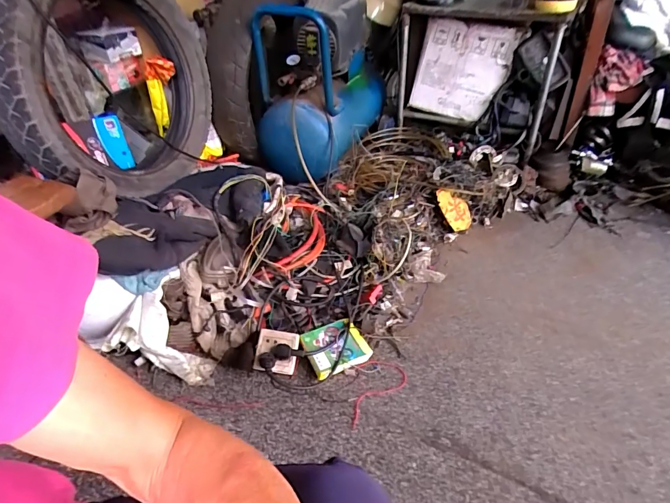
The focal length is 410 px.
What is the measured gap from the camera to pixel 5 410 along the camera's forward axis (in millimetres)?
196

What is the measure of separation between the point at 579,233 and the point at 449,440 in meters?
0.816

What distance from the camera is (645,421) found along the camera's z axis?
30.08 inches

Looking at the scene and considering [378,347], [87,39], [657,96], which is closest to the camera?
[378,347]

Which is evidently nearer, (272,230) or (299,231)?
(272,230)

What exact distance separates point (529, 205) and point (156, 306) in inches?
45.66

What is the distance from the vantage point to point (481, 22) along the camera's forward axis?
4.230 feet

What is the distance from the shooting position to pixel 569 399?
806mm

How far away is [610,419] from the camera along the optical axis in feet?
2.536

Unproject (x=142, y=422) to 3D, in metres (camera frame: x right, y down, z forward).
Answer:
(-0.119, 0.106, 0.252)

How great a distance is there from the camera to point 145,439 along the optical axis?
9.93 inches

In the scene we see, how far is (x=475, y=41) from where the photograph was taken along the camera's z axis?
1350 millimetres

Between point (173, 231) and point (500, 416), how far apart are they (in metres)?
0.813

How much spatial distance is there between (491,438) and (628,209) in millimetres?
987

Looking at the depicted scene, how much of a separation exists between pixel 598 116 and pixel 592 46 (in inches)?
8.63

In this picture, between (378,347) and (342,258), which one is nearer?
(378,347)

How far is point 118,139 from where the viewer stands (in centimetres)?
111.6

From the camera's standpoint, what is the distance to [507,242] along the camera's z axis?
1214 mm

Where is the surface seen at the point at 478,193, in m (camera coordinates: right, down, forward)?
(0.436, -0.175, 1.236)

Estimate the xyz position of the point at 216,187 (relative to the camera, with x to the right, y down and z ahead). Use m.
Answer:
(-0.327, -0.176, 1.122)

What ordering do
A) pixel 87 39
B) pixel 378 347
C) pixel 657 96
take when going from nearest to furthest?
pixel 378 347
pixel 87 39
pixel 657 96

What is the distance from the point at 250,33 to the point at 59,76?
50.7 centimetres

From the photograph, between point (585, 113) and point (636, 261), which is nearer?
point (636, 261)
